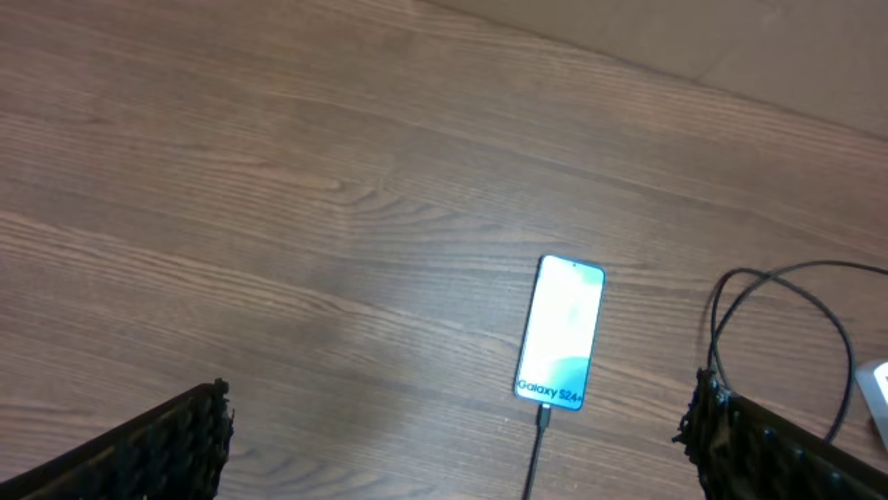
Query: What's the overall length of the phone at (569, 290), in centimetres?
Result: About 15.6 centimetres
